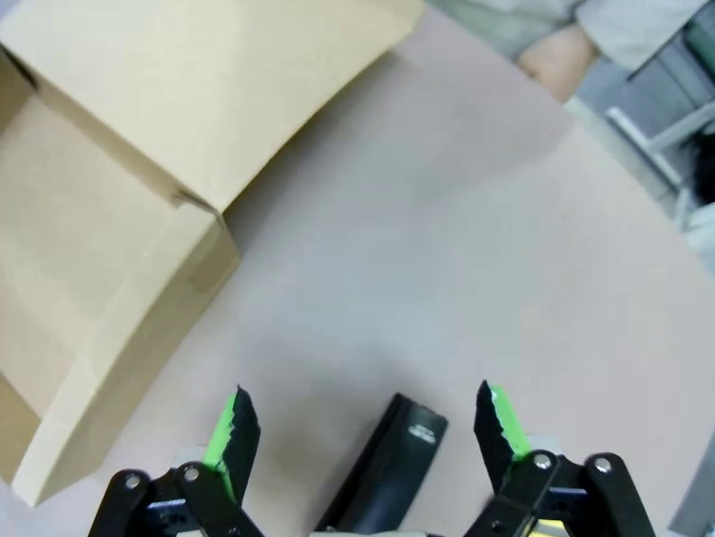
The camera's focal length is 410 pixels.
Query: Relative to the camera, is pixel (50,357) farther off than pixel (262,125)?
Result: yes
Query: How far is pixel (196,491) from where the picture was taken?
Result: I'd estimate 0.081 m.
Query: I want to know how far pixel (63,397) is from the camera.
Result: About 0.145 m.
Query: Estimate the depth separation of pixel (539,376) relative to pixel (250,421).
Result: It's 0.149 m farther away.
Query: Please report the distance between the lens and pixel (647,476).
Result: It's 0.270 m away.
